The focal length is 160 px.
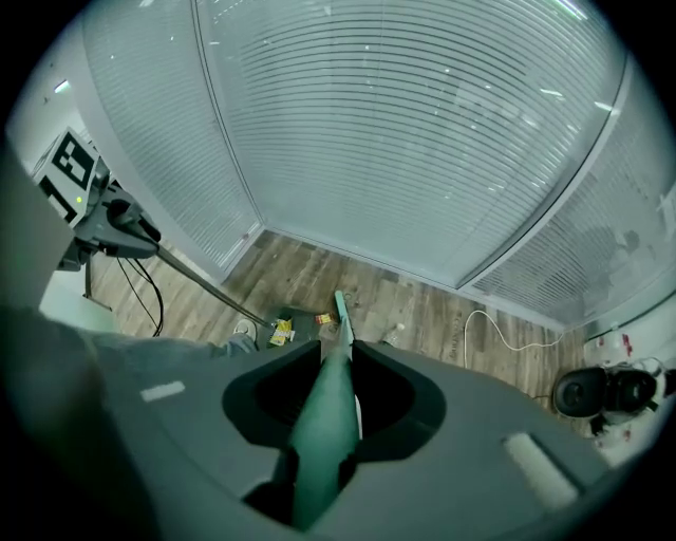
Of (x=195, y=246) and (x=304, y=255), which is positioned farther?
(x=304, y=255)

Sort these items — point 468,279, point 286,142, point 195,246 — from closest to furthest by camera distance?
point 286,142 < point 195,246 < point 468,279

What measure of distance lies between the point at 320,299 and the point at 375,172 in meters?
0.588

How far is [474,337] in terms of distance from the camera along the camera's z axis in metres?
0.645

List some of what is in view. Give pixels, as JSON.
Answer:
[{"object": "green broom handle", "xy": [323, 423]}]

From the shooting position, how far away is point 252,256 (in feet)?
2.908

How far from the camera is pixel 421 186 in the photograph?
45.4 centimetres

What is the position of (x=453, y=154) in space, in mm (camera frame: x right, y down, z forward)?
(320, -314, 332)

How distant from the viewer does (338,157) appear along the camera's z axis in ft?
1.583

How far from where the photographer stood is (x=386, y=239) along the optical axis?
0.719m

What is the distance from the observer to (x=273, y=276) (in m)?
0.819

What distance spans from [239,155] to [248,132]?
0.148m

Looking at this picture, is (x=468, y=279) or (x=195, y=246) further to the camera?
(x=468, y=279)

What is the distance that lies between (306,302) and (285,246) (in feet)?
1.243

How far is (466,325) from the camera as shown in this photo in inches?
26.73

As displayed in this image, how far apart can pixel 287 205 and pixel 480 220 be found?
2.784ft

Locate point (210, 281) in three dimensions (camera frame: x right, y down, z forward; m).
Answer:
(-0.762, 0.086, 0.798)

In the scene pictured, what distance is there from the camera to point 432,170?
39.8cm
